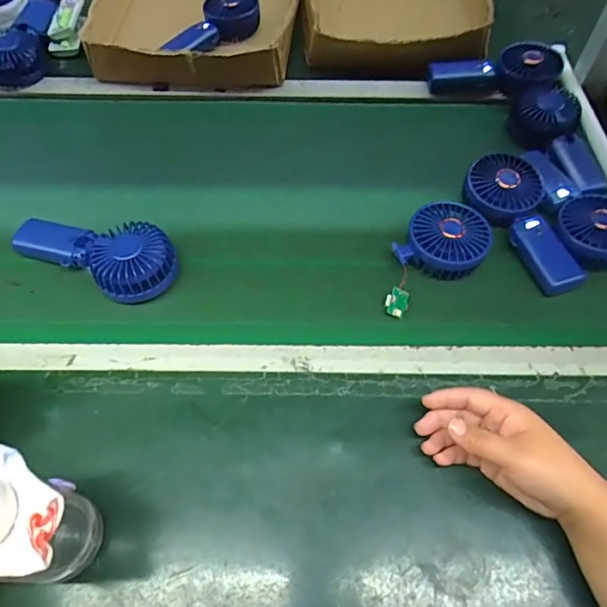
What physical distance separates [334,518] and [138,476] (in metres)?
0.17

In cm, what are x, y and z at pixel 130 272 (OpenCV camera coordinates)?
(-17.7, -3.2, 49.8)

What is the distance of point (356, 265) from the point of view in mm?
524

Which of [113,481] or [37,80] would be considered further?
[37,80]

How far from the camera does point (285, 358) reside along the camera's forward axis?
19.03 inches

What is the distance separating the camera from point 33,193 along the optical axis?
2.454 feet

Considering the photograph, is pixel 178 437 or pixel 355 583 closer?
pixel 355 583

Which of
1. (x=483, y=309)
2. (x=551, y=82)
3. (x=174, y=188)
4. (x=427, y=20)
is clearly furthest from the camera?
(x=427, y=20)

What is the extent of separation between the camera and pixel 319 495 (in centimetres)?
41.4

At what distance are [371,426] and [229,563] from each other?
0.532ft

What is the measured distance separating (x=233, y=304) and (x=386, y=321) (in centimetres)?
17.1

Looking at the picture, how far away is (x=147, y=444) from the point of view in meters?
0.43

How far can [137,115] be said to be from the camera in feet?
2.45

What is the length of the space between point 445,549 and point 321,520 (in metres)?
0.10

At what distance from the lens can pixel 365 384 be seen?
46.1cm

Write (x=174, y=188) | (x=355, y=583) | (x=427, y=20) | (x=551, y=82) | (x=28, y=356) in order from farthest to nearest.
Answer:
1. (x=427, y=20)
2. (x=174, y=188)
3. (x=551, y=82)
4. (x=28, y=356)
5. (x=355, y=583)

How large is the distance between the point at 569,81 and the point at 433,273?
1.187ft

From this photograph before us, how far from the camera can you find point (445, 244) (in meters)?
0.52

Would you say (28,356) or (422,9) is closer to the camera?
(28,356)

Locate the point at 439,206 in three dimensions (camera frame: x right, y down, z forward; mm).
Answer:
(151, -107, 539)

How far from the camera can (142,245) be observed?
0.51 m

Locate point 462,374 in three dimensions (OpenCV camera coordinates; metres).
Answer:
(0.154, 0.069, 0.472)

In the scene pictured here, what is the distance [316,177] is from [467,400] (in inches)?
19.12
